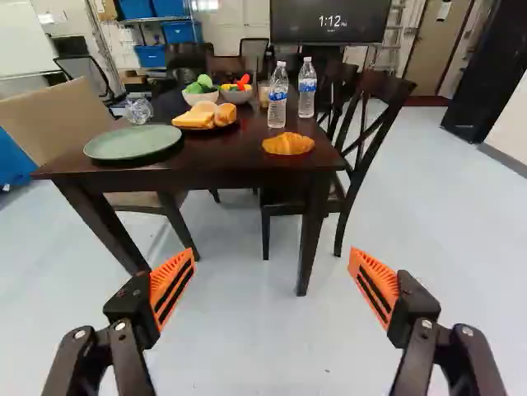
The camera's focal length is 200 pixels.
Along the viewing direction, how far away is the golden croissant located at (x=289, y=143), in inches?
20.2 in
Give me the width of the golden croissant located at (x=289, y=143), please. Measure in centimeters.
6.2 cm
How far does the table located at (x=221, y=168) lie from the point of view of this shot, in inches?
19.2 in
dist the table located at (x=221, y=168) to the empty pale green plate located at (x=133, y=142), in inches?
12.8 in
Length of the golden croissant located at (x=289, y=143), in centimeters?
14.5 cm
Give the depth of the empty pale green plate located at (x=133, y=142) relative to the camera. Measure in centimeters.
59.0 cm
